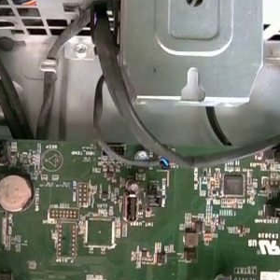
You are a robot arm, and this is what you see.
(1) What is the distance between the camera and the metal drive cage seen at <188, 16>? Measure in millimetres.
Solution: That's 134 millimetres.
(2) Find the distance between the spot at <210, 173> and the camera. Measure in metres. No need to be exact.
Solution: 0.21 metres, roughly.
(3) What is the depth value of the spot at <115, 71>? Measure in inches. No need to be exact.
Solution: 5 inches from the camera.
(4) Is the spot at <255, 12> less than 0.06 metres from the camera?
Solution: No
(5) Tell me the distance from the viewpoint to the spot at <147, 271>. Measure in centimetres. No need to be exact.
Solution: 21 centimetres.
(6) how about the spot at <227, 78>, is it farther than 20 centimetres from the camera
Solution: No
